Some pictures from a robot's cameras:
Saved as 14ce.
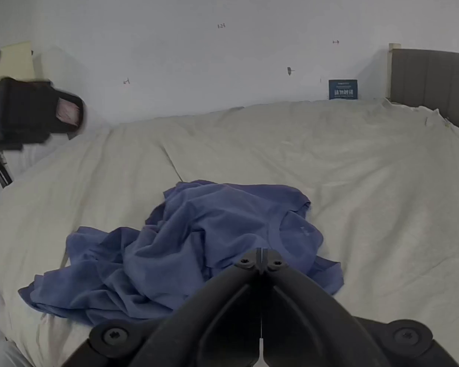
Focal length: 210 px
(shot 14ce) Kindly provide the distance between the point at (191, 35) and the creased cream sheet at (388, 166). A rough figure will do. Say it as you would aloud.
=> One thousand one hundred ten millimetres.
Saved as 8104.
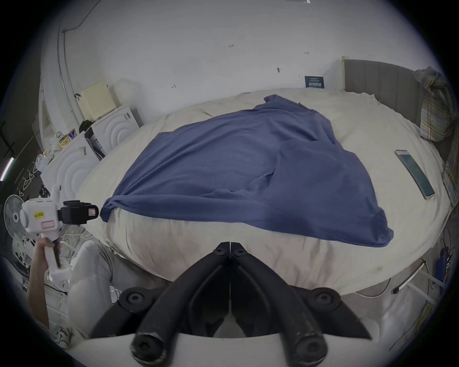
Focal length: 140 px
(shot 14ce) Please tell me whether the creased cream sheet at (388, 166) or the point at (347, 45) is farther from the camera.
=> The point at (347, 45).
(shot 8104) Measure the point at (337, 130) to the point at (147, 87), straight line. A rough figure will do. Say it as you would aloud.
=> One thousand seven hundred one millimetres.
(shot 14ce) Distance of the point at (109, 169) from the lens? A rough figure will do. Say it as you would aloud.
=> Six hundred fourteen millimetres.
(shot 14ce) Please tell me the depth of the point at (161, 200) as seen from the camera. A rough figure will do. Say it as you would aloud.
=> Four hundred forty-three millimetres.
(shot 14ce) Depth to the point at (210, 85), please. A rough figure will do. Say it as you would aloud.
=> One thousand eighty-three millimetres.
